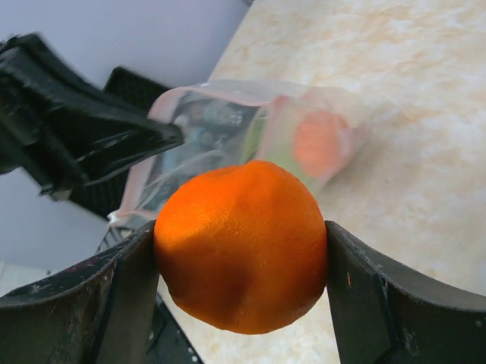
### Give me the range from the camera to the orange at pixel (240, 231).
11.0 centimeters

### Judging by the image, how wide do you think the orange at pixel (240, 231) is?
6.3 centimeters

